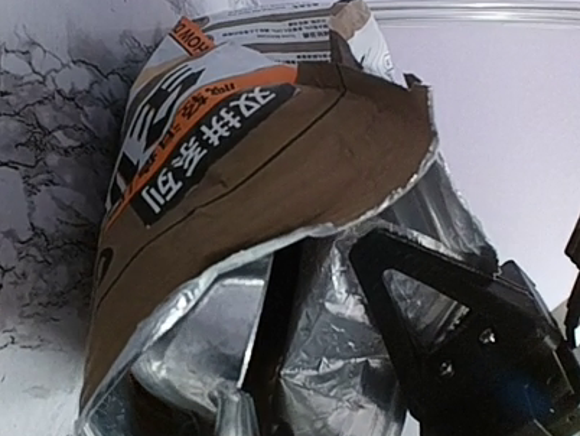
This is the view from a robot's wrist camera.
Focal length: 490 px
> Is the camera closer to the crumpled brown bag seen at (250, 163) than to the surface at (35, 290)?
yes
